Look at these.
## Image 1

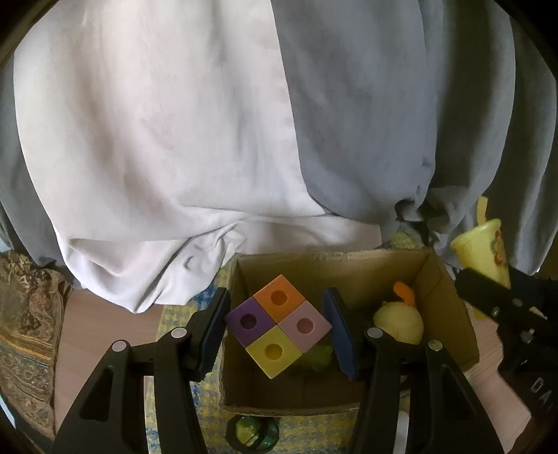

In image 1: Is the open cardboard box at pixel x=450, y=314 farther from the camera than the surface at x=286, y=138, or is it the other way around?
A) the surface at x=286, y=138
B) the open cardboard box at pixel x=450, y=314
A)
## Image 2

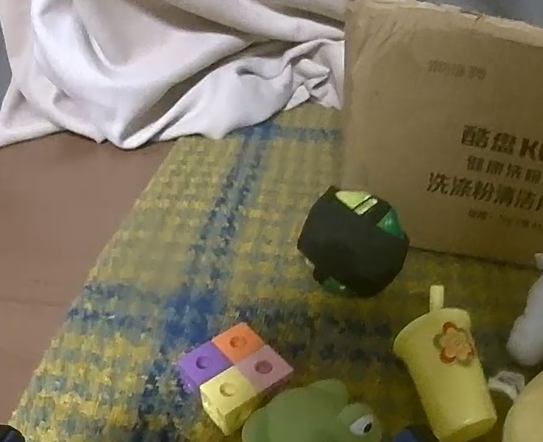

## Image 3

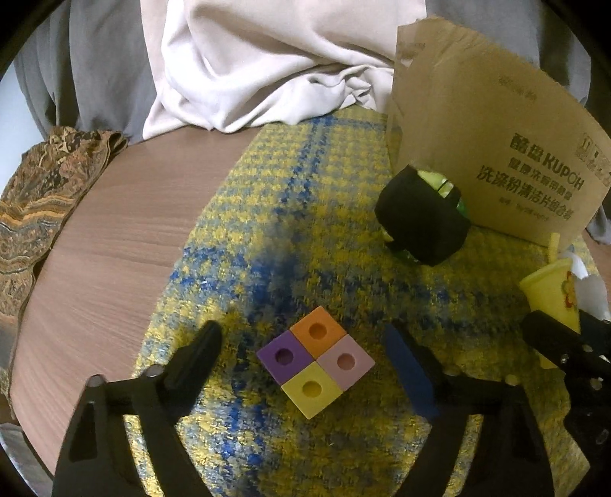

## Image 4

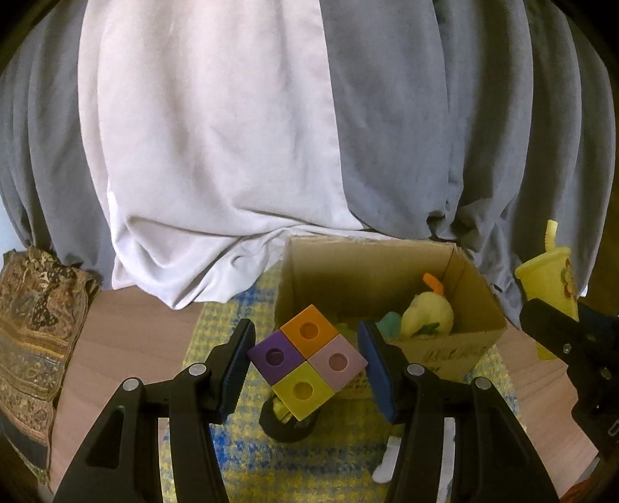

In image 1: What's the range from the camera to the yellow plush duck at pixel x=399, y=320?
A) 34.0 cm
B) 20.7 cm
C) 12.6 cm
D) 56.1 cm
B)
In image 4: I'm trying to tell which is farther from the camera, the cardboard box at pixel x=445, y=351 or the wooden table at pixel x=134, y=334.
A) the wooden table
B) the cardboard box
A)
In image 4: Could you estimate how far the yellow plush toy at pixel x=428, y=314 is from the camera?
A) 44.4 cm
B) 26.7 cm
B)
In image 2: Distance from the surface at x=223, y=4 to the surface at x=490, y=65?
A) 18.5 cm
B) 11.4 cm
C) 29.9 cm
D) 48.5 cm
C)
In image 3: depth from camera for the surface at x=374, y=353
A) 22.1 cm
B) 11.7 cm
B)
